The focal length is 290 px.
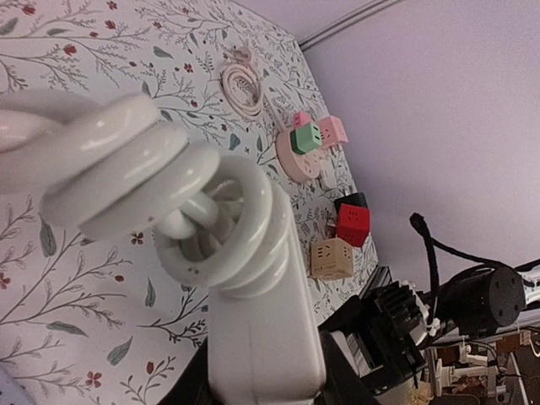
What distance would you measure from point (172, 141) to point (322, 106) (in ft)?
2.46

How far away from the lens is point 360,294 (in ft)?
1.95

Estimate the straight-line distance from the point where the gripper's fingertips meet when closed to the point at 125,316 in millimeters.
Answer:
176

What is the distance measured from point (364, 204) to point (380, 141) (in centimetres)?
25.8

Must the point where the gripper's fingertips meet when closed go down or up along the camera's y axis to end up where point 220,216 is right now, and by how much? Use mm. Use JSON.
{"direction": "up", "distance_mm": 48}

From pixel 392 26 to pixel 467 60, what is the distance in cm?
23.4

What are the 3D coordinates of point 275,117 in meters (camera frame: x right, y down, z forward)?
(0.015, -0.147, 0.509)

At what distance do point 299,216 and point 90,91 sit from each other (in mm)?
362

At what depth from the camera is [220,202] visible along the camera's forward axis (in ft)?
0.23

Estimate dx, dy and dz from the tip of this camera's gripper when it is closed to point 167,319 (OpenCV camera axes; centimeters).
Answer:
(-9.4, 6.0, 14.9)

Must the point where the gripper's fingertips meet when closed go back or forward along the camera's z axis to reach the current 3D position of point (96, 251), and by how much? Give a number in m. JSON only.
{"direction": "forward", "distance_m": 0.116}

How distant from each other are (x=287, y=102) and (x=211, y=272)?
555 mm

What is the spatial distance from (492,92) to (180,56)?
0.73 metres

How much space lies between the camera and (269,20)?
654 mm

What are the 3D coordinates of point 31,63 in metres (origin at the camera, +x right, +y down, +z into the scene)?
(-0.222, -0.127, 0.187)

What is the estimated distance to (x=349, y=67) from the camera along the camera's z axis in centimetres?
76.7

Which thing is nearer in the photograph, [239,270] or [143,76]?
[239,270]

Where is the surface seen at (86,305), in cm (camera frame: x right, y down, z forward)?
(-14.4, 8.5, 18.8)

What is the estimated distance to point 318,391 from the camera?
6.2 centimetres

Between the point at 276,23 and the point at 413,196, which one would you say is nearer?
the point at 276,23

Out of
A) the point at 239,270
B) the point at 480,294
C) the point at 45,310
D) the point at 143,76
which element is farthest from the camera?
the point at 143,76

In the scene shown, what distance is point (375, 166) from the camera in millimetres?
772

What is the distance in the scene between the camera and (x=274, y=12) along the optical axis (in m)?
0.62

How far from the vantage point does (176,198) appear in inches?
2.20

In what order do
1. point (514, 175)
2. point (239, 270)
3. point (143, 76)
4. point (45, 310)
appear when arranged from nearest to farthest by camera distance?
point (239, 270)
point (45, 310)
point (143, 76)
point (514, 175)

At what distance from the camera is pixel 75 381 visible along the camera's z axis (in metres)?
0.16
